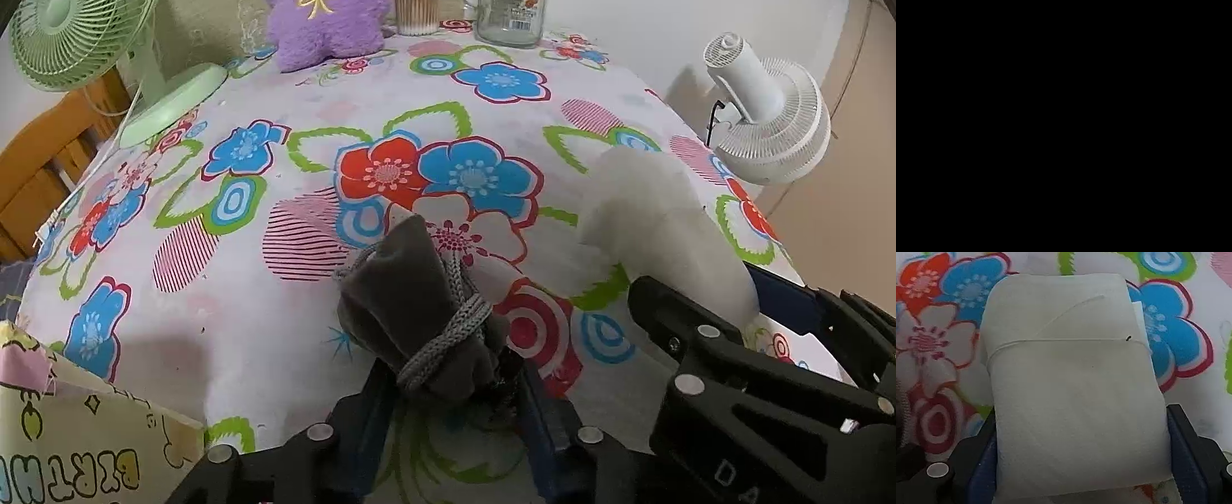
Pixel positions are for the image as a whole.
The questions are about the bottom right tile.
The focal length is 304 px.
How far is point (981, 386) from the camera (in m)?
0.151
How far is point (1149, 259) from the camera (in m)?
0.208
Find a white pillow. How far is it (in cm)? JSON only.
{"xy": [1076, 384], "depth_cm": 10.4}
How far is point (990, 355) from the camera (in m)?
0.108
